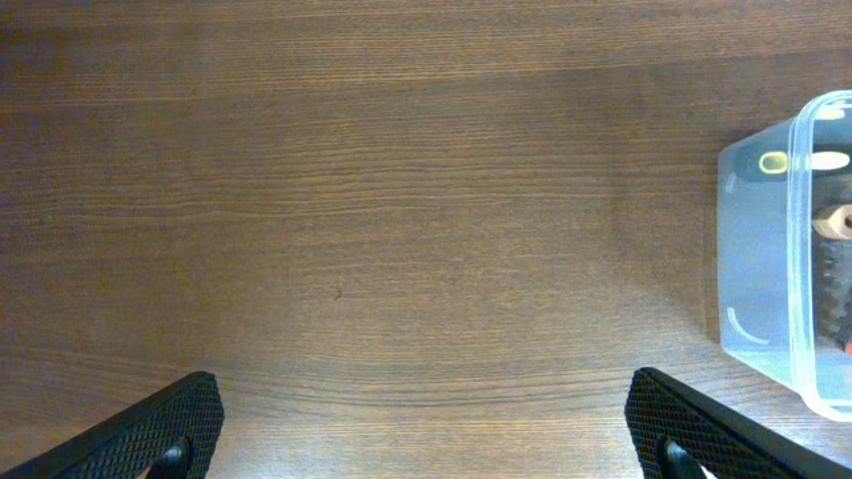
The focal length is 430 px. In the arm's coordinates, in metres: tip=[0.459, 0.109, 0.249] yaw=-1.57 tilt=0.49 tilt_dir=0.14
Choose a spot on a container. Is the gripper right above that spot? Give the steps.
Container: pixel (786, 170)
Where the gripper would land: (450, 290)
Offset right in the image ≈ 0.196 m
Offset up in the image ≈ 0.079 m
Image right, in the arm's axes = (cos(yaw), sin(yaw)) = (cos(-1.57), sin(-1.57)) = (0.001, -1.000)
Image up, in the arm's axes = (-sin(yaw), cos(yaw)) = (1.000, 0.001)
Move = offset right · image right + offset up · image up = 0.196 · (0.001, -1.000) + 0.079 · (1.000, 0.001) = (0.079, -0.196) m
Goal = tip + move = (0.459, 0.109) + (0.079, -0.196) = (0.538, -0.087) m
Length of the move = √(0.079² + (-0.196)²) = 0.211 m
Lined up (within 0.02 m)? 0.211 ≥ 0.02, so no
